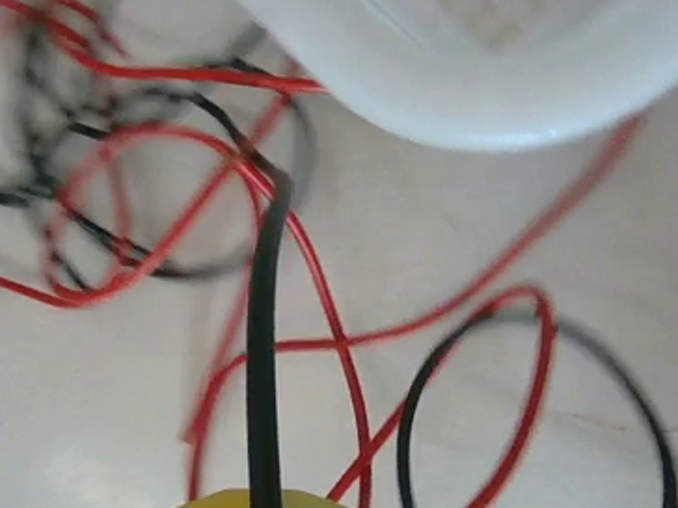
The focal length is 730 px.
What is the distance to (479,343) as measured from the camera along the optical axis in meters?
0.215

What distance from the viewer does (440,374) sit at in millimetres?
216

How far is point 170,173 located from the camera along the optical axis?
240 mm

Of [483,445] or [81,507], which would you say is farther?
[81,507]

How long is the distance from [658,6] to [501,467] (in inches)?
5.31

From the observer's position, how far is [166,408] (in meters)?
0.231

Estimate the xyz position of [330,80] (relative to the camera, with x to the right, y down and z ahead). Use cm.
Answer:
(-0.2, -2.9, 12.4)

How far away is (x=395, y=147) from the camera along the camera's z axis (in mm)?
227

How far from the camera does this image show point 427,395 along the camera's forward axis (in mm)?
216

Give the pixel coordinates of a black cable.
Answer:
(265, 361)

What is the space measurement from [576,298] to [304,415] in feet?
0.280

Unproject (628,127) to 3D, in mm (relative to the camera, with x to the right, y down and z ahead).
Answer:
(80, -35, 215)

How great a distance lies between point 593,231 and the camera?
0.701ft

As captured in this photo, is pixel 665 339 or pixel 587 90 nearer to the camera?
pixel 587 90

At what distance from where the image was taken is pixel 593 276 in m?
0.212

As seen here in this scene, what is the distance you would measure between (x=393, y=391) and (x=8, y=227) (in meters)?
0.146

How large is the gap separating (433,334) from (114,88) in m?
0.135

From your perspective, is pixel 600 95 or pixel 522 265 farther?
pixel 522 265
